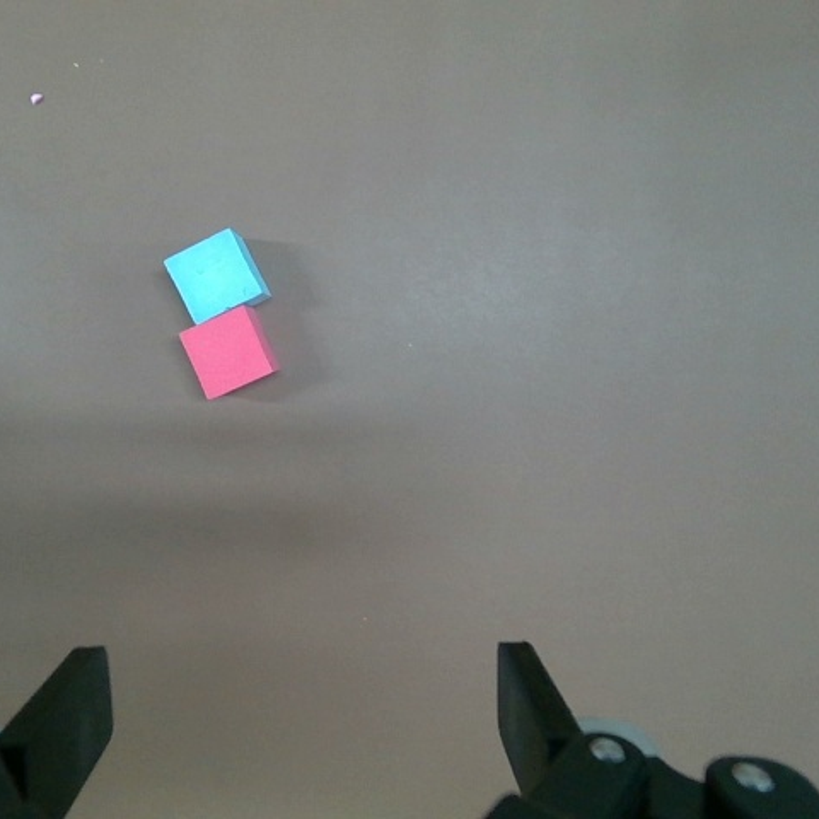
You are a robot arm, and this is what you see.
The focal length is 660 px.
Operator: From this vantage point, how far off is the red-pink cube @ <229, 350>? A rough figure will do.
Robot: I'd say 538 mm.
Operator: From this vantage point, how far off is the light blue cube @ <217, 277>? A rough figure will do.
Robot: I'd say 532 mm.
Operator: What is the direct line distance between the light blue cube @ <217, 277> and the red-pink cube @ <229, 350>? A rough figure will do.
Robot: My estimate is 60 mm.
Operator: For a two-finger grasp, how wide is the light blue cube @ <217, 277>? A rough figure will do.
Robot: About 65 mm across.
